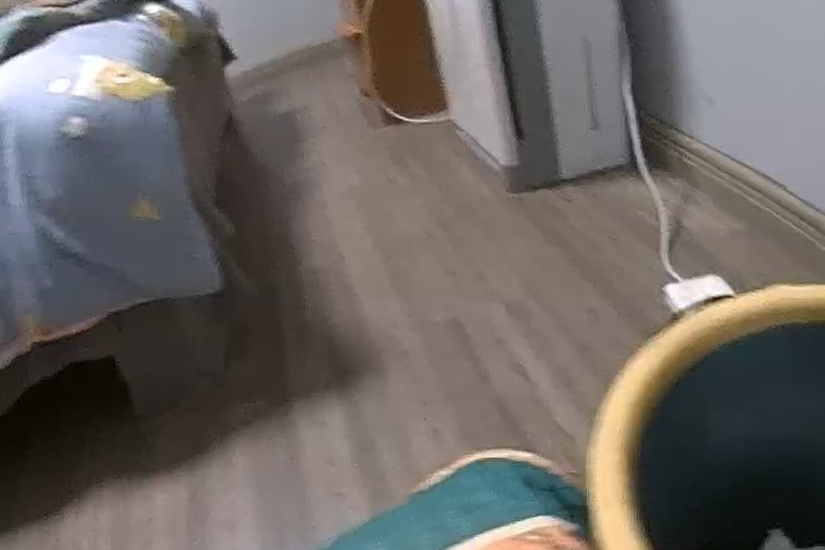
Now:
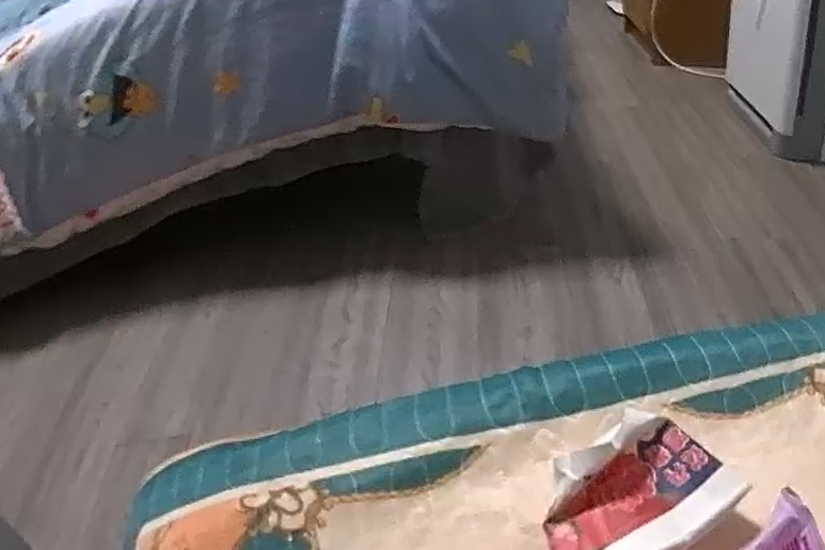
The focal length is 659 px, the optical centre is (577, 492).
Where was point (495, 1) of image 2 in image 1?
[101, 164]
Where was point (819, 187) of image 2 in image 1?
[558, 214]
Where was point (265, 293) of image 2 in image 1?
[15, 536]
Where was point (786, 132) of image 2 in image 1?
[511, 162]
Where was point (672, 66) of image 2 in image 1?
[401, 122]
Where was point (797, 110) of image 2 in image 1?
[516, 133]
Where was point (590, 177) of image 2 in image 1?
[302, 294]
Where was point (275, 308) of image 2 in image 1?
out of view
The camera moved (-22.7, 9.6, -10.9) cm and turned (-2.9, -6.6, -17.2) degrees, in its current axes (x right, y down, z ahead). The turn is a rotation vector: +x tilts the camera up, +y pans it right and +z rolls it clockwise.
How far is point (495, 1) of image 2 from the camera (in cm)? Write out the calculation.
Same point in image 1: (101, 164)
Lens distortion: too large to triangulate
Depth by eye ≈ 64.8 cm
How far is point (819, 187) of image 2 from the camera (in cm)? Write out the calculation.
Same point in image 1: (558, 214)
Lens distortion: too large to triangulate
Depth by eye ≈ 106.6 cm
